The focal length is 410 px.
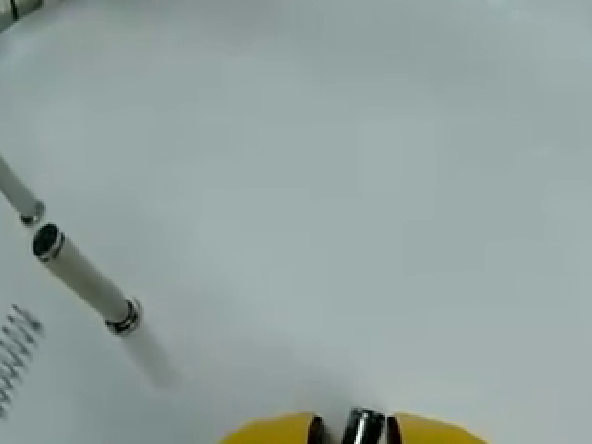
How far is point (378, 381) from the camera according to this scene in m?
0.131

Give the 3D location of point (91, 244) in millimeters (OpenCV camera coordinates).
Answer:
(-100, 9, 180)

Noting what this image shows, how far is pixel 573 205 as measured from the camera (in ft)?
0.543

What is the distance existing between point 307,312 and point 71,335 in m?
0.103

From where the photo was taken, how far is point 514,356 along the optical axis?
0.422 ft

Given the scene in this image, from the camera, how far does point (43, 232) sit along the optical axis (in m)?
0.110

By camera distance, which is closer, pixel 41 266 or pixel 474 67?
pixel 41 266

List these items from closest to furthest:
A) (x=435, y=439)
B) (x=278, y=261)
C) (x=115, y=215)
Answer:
(x=435, y=439) < (x=278, y=261) < (x=115, y=215)

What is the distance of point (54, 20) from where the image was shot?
39.6cm

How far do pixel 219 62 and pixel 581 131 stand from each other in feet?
0.781

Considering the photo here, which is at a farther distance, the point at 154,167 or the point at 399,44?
the point at 399,44

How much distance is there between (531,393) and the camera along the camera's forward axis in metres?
0.120

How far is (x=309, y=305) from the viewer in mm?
151

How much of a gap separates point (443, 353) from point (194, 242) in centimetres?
11.2

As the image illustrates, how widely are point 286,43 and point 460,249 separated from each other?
19.2cm

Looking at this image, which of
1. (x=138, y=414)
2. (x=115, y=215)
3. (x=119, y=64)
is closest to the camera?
(x=138, y=414)

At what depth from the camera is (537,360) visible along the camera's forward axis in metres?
0.126

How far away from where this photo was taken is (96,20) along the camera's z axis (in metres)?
0.357

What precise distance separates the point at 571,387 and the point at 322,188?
136 mm

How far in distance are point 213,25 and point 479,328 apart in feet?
0.954

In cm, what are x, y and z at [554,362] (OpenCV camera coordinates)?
(9.7, 5.3, 12.4)

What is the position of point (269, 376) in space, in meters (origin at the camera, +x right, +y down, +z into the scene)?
(-0.010, 0.054, 0.136)

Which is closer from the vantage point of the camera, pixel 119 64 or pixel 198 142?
pixel 198 142
